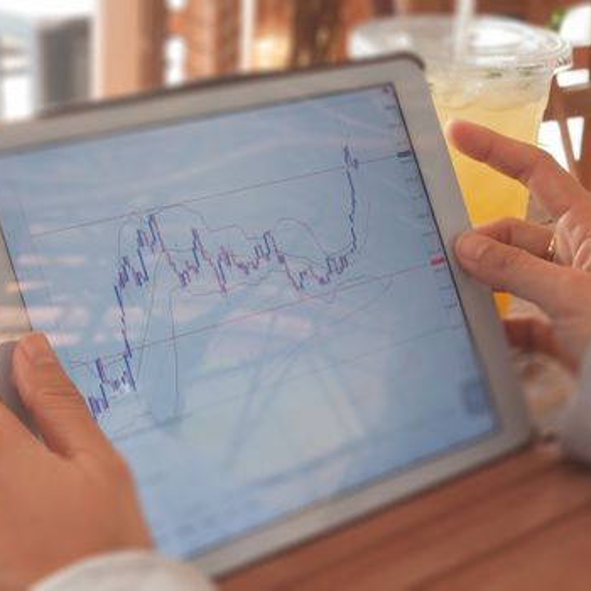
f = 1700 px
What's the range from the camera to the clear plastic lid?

Looks like 29.2 in.

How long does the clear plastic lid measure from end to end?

About 3.9 in, I think.

